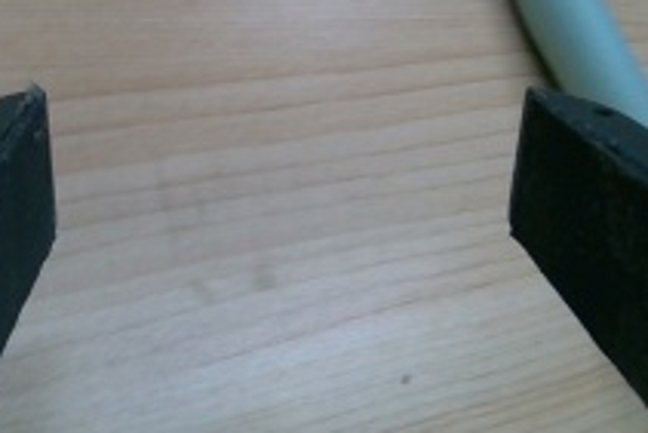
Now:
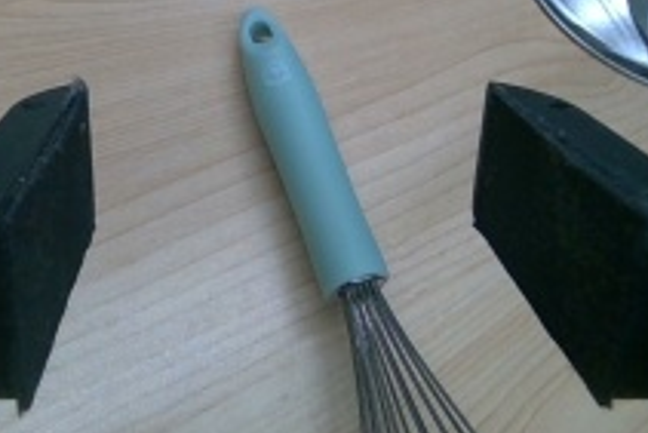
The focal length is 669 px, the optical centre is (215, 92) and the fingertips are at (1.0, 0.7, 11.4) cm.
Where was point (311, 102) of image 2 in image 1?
[599, 6]
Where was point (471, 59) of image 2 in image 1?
out of view
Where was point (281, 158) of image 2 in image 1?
[564, 55]
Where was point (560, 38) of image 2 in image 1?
out of view
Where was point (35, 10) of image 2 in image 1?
out of view
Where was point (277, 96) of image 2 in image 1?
out of view
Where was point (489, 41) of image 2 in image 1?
out of view
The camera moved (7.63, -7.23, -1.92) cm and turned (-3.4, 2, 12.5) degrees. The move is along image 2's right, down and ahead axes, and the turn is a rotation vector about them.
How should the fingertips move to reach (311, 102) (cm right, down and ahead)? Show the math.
Same point in image 1: (599, 6)
Lens distortion: small
With the camera's turn undone = (599, 6) rotated by (3.4, -2, -12.5) degrees = (542, -111)
Shift in x = 542 - 311 = 231 px
Pixels from centre = 542 - 215 = 327 px
Depth = (focal length × move right - pixels from centre × move ahead) / shift = (669 × 7.63 - 327 × (-1.92)) / 231 = (5104.47 - (-627.84)) / 231 = 5732.31 / 231 = 24.8 cm
Right of the camera = (x - centre x) × depth / focal length = (311 - 215) × 24.8 / 669 = 3.6 cm
Down from the camera = (y - centre y) × depth / focal length = (102 - 92) × 24.8 / 669 = 0.4 cm
From the fingertips = (right, down, depth) - fingertips = (3.6, 0.4, 24.8) - (1.0, 0.7, 11.4) = (2.6, -0.3, 13.4) cm
Between the fingers? no
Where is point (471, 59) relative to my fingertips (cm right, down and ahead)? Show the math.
Same point in image 1: out of view, so can't triangulate
Depth ≈ 29.8 cm
Right of the camera = (x - centre x) × depth / focal length = (471 - 215) × 29.8 / 669 = 11.4 cm
Down from the camera = (y - centre y) × depth / focal length = (59 - 92) × 29.8 / 669 = -1.5 cm
From the fingertips = (right, down, depth) - fingertips = (11.4, -1.5, 29.8) - (1.0, 0.7, 11.4) = (10.4, -2.2, 18.4) cm
Between the fingers? no
